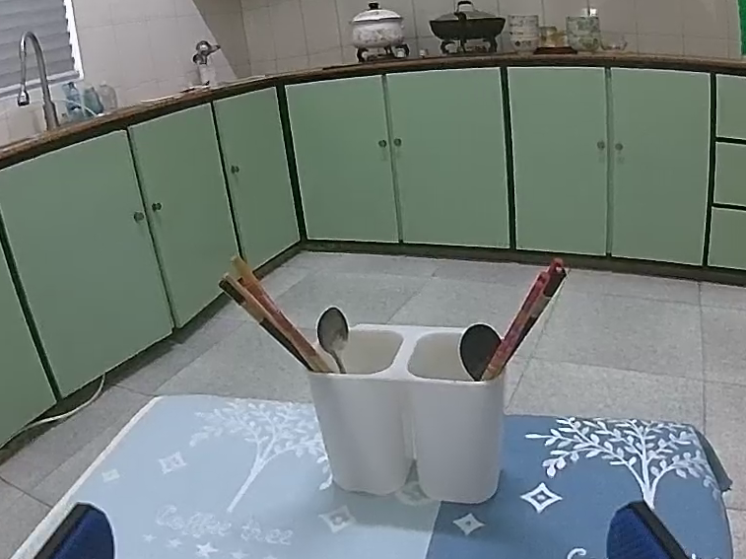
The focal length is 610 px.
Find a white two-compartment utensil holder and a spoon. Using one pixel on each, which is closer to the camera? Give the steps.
White two-compartment utensil holder: at (406, 403), depth ≈ 43.7 cm
Spoon: at (335, 327), depth ≈ 48.5 cm
Comparison: 43.7 < 48.5
Answer: white two-compartment utensil holder
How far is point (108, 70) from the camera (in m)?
2.152
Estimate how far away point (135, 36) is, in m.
2.231
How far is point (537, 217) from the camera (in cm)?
211.1
